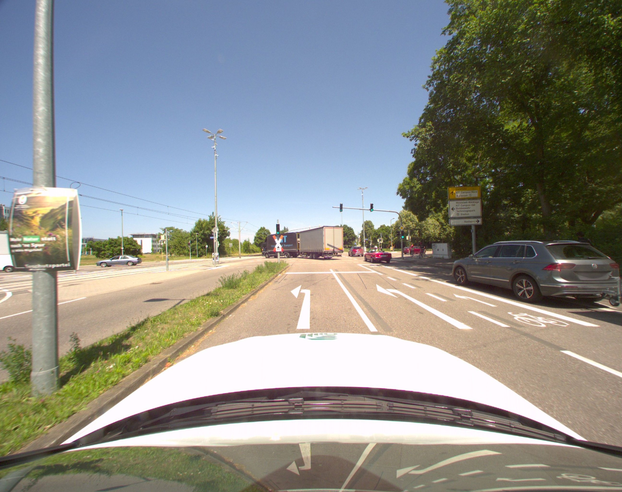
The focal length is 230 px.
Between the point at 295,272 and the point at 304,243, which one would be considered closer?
the point at 295,272

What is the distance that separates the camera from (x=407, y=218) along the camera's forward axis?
203 ft

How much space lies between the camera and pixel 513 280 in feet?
21.5

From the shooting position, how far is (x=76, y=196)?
2476 millimetres

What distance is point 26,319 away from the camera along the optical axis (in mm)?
5458

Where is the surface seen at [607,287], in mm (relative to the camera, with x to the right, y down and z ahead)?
(6391, 923, 5083)

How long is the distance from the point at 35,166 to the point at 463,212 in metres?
19.6

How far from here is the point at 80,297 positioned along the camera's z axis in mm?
8086

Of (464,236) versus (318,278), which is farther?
(464,236)

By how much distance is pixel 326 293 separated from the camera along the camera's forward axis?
24.7 ft

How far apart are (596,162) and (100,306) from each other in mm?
18250

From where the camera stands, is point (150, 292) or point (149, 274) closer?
point (150, 292)

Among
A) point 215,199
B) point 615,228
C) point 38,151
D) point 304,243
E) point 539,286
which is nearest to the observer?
point 38,151

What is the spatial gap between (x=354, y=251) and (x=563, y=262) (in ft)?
96.0

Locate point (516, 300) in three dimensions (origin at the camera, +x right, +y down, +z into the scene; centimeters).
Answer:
(540, 149, 624)

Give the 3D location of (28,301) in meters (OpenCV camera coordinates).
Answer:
(-9.49, 1.86, 7.71)

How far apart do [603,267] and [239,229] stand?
46.8m

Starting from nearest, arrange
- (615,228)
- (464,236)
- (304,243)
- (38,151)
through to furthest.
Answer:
(38,151)
(615,228)
(464,236)
(304,243)

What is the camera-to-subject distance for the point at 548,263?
570 centimetres

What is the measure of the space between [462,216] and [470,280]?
1008 cm

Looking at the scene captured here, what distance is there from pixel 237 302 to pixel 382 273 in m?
8.85

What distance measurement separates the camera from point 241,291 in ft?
24.7

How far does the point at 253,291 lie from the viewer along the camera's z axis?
25.0 feet
